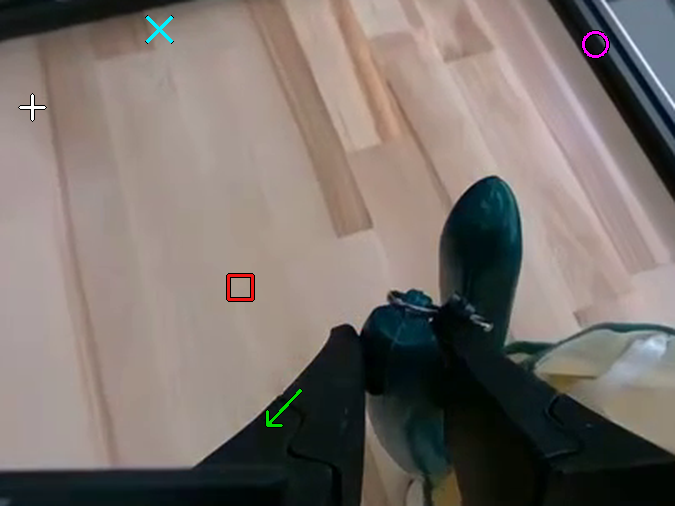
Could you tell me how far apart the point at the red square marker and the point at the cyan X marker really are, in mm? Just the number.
195

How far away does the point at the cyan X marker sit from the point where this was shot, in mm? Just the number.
372

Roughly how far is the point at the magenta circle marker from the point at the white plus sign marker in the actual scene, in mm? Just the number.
367

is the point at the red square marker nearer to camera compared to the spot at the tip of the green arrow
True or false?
false

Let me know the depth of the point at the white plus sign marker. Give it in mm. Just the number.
345

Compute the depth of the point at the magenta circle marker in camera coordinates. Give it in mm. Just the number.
361

